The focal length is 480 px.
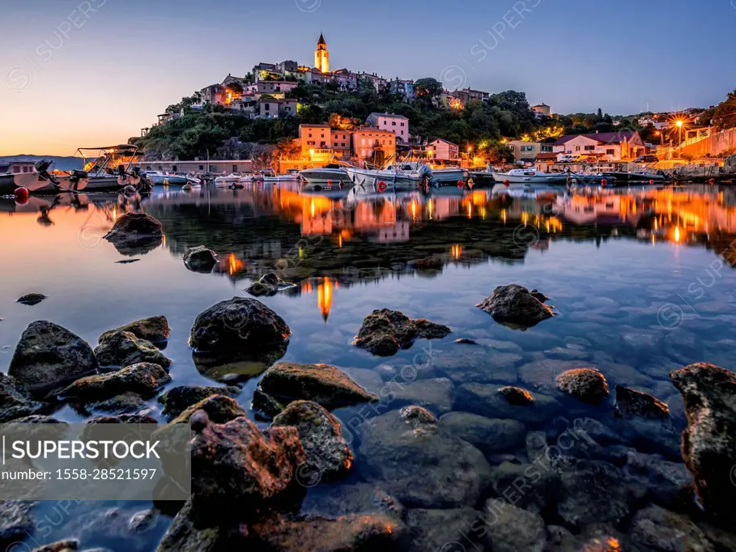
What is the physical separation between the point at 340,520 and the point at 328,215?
25.7m

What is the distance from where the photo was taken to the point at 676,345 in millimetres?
6859

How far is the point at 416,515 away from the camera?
12.0ft

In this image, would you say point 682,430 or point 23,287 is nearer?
point 682,430

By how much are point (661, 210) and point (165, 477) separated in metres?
32.2

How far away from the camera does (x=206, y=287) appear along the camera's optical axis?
10824 millimetres

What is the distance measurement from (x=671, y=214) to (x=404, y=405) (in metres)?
26.9

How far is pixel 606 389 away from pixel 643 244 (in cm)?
1301

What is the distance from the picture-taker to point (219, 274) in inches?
477

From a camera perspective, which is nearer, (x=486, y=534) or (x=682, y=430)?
(x=486, y=534)

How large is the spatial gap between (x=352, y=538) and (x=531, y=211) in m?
29.6

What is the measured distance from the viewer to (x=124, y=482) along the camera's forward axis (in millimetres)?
3988

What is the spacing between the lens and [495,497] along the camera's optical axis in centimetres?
382

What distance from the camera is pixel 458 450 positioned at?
14.5 feet

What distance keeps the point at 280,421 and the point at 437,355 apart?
9.17 ft

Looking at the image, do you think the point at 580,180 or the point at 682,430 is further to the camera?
the point at 580,180

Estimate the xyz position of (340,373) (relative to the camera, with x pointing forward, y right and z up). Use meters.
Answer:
(5.85, -0.33, -1.19)

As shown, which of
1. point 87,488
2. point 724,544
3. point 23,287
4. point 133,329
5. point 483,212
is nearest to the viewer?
point 724,544

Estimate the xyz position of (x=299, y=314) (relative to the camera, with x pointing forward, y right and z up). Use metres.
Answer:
(8.62, -1.22, -0.69)

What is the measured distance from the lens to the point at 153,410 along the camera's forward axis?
5.14 m

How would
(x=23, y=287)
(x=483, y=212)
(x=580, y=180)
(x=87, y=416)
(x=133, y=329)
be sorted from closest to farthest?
1. (x=87, y=416)
2. (x=133, y=329)
3. (x=23, y=287)
4. (x=483, y=212)
5. (x=580, y=180)

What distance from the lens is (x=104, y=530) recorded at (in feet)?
11.5

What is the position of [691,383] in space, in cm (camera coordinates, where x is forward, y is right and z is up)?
(407, 274, -91)
